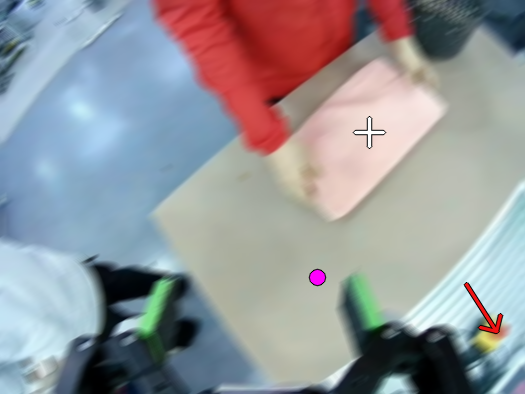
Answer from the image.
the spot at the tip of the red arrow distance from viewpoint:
55.1 centimeters
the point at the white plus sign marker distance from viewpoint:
65.8 centimeters
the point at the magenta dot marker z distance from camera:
64.2 centimeters
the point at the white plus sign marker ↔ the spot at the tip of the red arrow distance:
63.2 centimeters
